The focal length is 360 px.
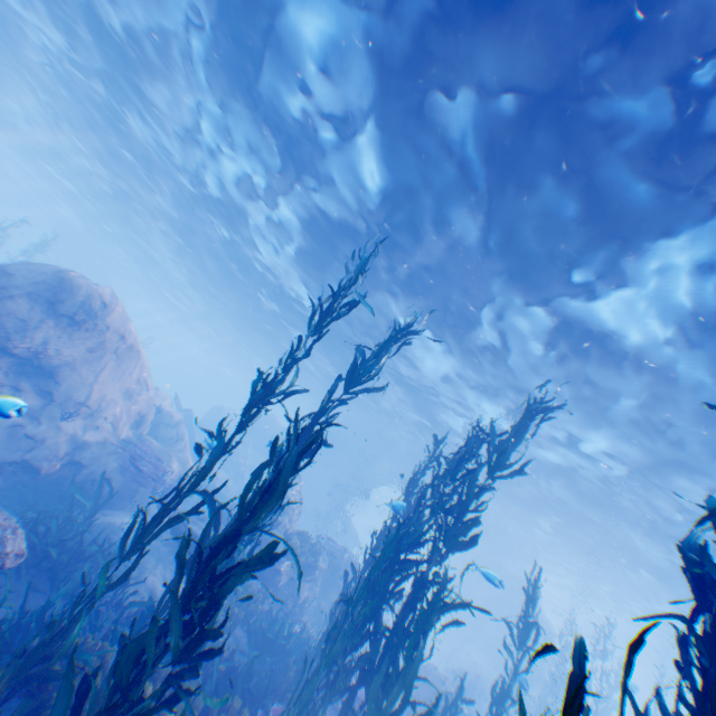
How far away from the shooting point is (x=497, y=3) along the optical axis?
6590mm

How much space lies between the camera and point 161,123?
15.9m

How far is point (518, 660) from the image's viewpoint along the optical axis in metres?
8.12

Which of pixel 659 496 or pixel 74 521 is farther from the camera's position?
pixel 659 496

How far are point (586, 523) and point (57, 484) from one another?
86.1 feet

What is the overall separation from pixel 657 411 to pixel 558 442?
5461mm

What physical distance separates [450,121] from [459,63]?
1.16 meters

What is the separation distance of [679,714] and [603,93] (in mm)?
8996

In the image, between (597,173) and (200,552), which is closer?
(200,552)

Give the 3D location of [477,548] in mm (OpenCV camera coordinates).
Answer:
(10660, 17067, 32031)

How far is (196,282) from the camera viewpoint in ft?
104

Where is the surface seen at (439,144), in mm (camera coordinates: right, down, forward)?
(2097, -5511, 9258)

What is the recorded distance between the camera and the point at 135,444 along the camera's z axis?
1397 cm

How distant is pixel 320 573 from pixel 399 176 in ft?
49.4

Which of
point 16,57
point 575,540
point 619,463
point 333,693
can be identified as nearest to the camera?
point 333,693

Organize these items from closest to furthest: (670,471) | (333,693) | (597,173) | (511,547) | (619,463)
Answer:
(333,693), (597,173), (670,471), (619,463), (511,547)

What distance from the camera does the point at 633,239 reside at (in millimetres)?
8266

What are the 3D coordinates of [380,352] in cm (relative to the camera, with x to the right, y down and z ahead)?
(46, -10, 717)

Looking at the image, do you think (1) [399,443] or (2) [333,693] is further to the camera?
(1) [399,443]

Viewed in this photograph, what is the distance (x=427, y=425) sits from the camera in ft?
82.2

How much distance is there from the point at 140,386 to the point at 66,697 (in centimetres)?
1363

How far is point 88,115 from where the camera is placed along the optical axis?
19.5 metres

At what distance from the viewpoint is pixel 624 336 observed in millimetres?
10344
